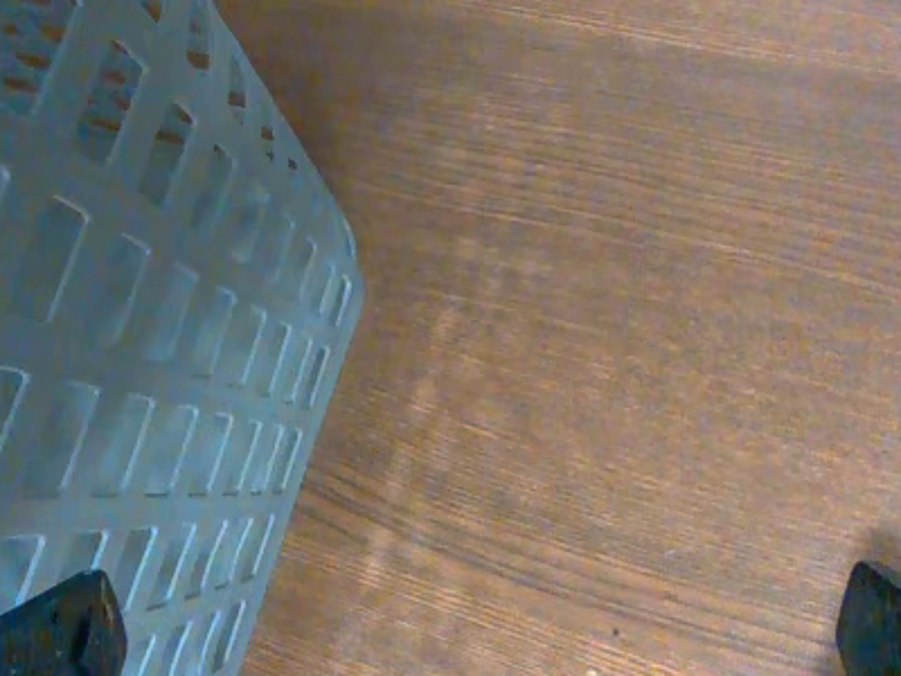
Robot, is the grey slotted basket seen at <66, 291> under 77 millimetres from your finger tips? Nope
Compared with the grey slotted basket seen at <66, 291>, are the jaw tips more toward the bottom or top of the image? Bottom
